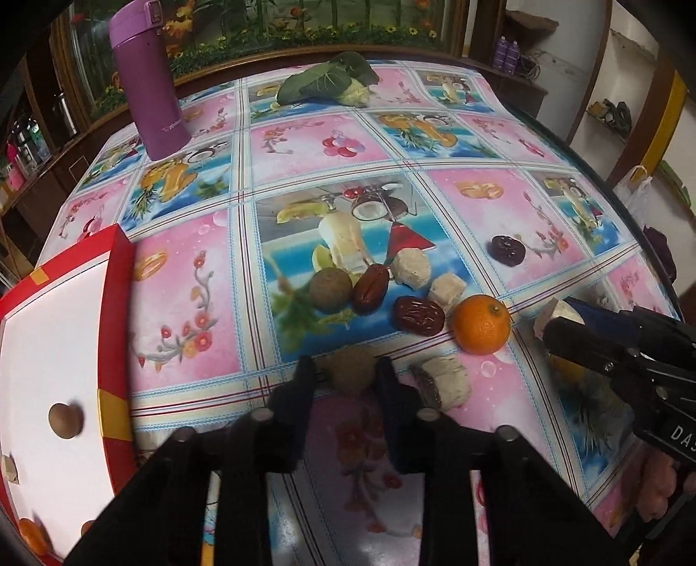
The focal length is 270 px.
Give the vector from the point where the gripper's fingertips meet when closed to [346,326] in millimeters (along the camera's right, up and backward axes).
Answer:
(1, 18, -7)

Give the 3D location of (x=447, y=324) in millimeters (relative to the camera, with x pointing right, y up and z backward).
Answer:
(55, -16, -137)

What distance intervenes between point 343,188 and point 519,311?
0.493 ft

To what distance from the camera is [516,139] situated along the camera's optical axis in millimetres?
278

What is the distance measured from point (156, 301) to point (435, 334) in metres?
0.169

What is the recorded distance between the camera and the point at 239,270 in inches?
6.08

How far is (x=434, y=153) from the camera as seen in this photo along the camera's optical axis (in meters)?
0.227

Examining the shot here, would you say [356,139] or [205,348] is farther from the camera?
[356,139]

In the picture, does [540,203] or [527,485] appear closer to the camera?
[527,485]

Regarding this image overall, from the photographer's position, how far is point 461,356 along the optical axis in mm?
129

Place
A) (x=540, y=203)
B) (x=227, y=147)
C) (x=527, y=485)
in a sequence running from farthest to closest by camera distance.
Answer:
(x=227, y=147) > (x=540, y=203) > (x=527, y=485)

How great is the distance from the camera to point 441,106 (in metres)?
0.313

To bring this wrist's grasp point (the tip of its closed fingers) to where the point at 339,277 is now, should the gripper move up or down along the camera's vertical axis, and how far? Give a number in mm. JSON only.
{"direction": "up", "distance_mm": 43}

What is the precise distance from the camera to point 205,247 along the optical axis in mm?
163

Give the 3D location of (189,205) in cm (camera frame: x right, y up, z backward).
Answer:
(-13.0, 7.3, -18.7)

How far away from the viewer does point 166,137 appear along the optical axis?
0.732 feet

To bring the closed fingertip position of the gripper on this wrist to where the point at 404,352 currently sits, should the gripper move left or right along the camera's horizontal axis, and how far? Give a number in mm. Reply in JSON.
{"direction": "right", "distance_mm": 30}

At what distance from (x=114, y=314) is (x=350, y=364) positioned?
0.468 ft

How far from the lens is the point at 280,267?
6.13 inches

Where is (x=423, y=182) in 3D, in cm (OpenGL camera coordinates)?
(6.4, 9.1, -19.9)

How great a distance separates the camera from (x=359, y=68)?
257mm

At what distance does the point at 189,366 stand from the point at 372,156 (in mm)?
215

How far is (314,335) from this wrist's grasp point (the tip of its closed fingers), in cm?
2.2

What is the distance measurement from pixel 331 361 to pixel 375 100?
1.188ft

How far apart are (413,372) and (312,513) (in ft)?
0.277

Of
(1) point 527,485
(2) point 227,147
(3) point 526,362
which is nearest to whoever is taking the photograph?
(1) point 527,485

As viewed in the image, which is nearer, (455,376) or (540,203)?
(455,376)
